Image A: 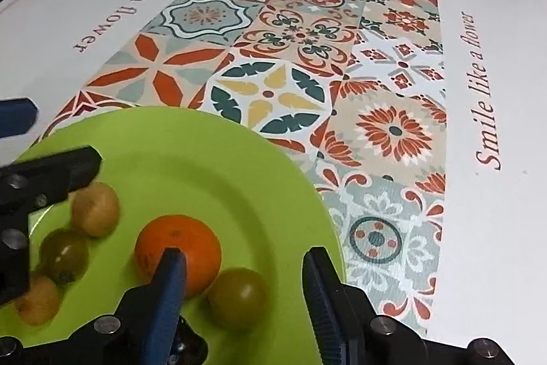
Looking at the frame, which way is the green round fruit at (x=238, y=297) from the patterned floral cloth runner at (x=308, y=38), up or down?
down
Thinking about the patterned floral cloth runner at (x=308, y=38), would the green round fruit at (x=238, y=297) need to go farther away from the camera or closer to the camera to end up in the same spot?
farther
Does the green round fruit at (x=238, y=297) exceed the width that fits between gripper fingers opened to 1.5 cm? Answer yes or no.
yes
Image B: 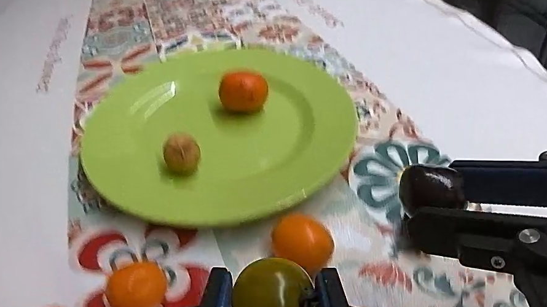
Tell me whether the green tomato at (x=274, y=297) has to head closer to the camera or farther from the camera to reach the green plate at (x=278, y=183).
farther
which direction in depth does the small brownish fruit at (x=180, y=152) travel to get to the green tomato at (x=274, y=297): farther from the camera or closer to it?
closer
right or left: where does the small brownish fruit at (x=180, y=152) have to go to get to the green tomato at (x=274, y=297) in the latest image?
right
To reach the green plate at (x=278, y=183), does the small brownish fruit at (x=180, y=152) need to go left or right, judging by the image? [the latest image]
right
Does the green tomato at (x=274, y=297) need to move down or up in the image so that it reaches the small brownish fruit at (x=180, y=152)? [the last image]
up
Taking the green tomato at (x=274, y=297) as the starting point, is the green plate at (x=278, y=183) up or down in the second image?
up
